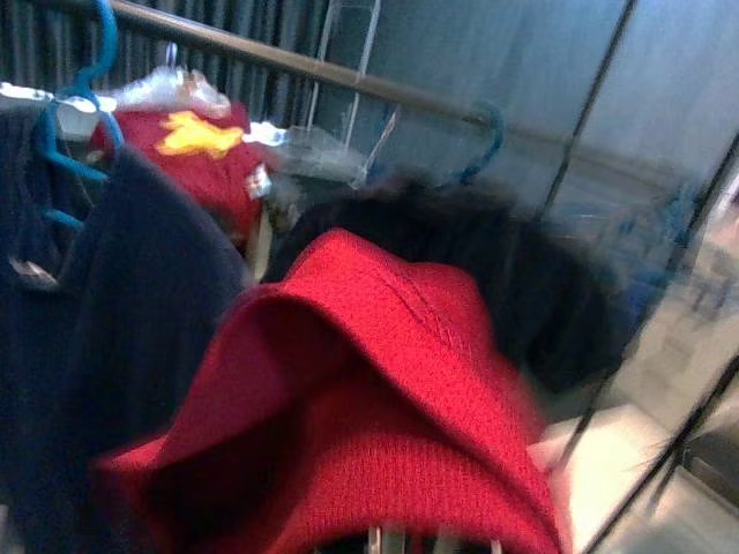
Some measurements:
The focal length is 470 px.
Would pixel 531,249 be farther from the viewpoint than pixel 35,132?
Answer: yes
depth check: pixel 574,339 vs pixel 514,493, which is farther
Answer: Probably pixel 574,339.
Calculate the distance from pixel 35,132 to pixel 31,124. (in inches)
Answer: Somewhere around 0.2 in.
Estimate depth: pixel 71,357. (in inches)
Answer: About 14.2 in from the camera.
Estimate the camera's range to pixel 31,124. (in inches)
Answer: Depth: 13.6 in.
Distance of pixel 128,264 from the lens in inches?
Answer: Roughly 14.0 in.
